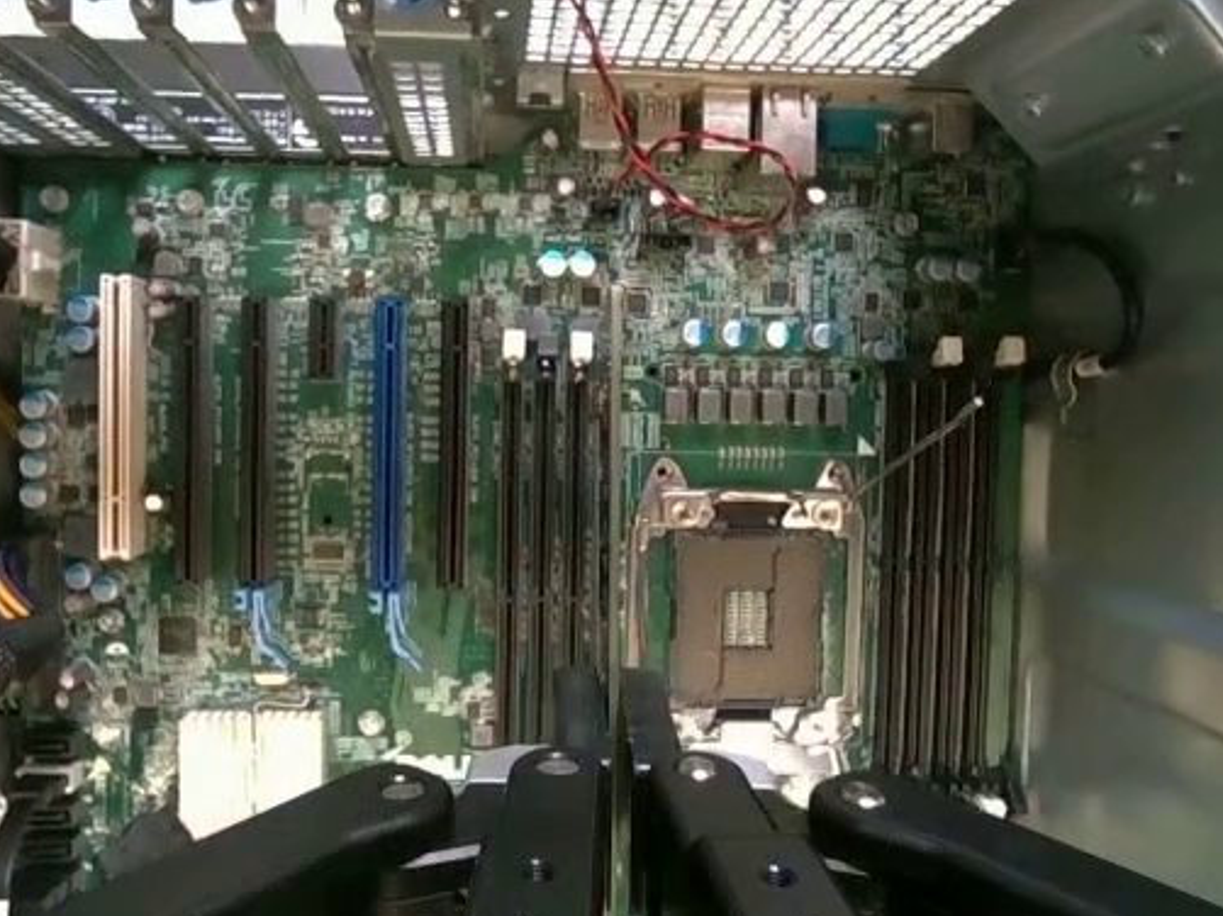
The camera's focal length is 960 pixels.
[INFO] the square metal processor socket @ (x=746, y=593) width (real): 5 centimetres
